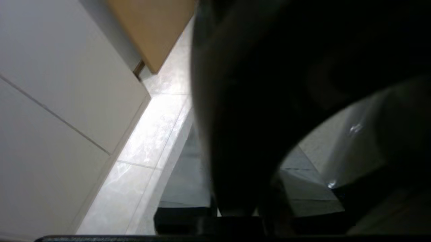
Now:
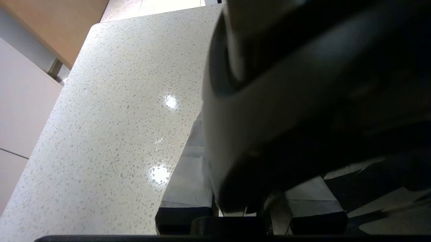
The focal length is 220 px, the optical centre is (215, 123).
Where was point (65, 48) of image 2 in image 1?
[151, 52]
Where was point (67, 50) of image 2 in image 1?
[153, 55]
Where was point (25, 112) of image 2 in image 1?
[109, 106]
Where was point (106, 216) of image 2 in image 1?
out of view
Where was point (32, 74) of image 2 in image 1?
[122, 72]
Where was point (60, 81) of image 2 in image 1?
[140, 81]
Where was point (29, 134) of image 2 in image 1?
[108, 127]
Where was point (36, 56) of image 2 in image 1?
[126, 56]
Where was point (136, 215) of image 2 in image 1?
out of view
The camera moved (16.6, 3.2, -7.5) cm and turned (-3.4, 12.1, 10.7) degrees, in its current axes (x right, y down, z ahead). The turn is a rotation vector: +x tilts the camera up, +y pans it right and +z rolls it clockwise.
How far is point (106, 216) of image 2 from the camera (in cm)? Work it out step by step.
Same point in image 1: out of view, so can't triangulate
Depth by eye ≈ 25.6 cm
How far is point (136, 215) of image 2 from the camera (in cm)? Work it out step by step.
Same point in image 1: out of view, so can't triangulate
Depth by eye ≈ 25.0 cm
